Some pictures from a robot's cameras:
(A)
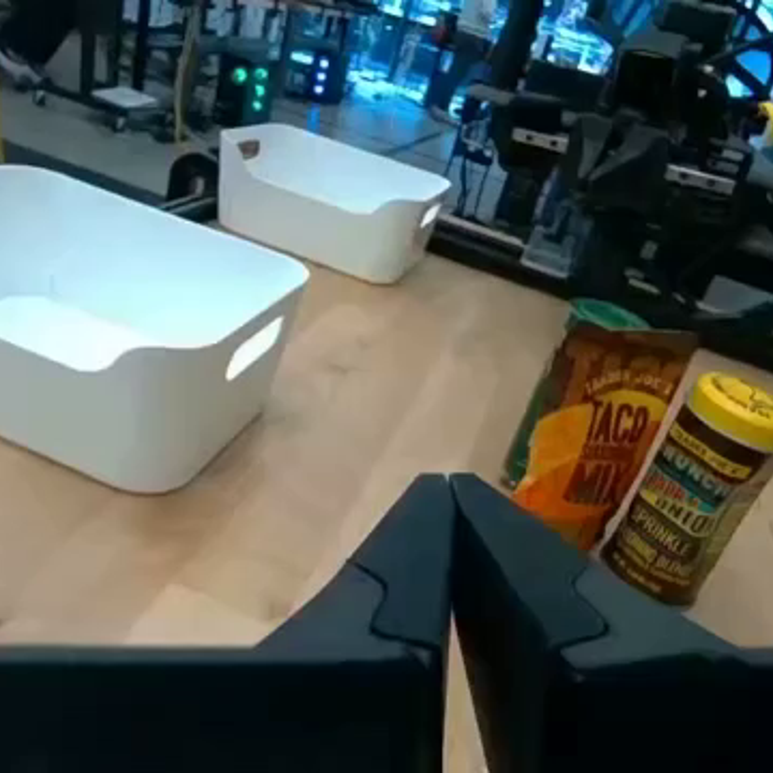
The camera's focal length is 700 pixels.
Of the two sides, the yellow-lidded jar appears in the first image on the right.
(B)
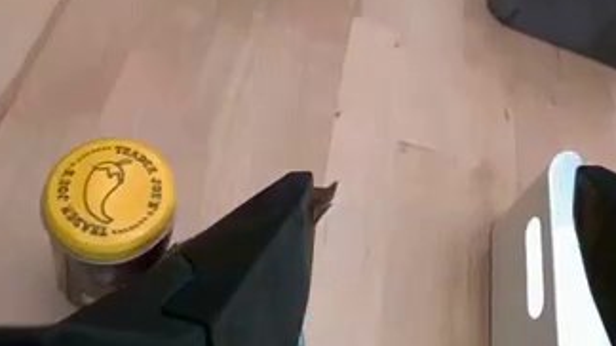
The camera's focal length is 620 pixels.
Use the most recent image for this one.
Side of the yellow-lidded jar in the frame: left.
